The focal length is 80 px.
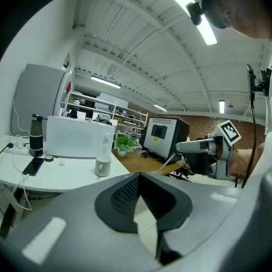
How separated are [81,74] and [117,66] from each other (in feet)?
5.321

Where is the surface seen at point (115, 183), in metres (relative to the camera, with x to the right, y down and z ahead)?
(-0.022, 0.051, 0.077)

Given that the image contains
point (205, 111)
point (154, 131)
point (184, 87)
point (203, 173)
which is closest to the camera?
point (203, 173)

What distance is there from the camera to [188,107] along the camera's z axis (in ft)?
12.860

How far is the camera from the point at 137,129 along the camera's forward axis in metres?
4.058

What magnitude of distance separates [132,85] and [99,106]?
227.7cm

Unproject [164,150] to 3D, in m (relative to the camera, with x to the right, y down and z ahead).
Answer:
(0.296, 0.153, 0.803)

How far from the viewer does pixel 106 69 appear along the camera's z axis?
7.642 ft

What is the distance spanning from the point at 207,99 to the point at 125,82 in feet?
11.317

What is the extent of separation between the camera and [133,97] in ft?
14.070

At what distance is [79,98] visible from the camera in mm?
2897

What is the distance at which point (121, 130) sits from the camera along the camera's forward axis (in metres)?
3.955

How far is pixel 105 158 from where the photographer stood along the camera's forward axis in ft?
1.372

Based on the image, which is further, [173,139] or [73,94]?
[73,94]

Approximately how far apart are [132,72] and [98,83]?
1891 millimetres

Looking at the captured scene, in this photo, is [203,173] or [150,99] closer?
[203,173]

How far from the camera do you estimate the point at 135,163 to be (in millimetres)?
683
